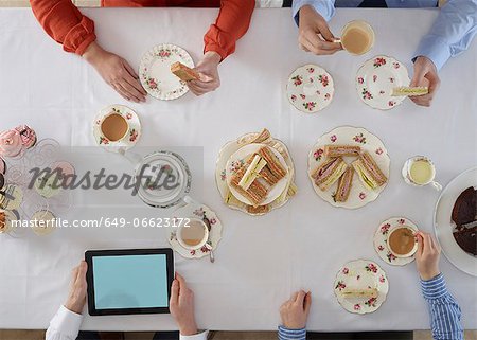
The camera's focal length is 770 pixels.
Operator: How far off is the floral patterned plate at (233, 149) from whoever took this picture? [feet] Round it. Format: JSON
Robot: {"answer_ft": 7}
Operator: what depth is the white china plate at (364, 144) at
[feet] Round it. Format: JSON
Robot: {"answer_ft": 7}
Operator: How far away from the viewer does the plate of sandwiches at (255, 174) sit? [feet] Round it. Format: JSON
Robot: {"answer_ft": 7}
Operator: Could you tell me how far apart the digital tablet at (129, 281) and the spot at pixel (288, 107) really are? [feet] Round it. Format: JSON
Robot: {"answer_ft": 2}
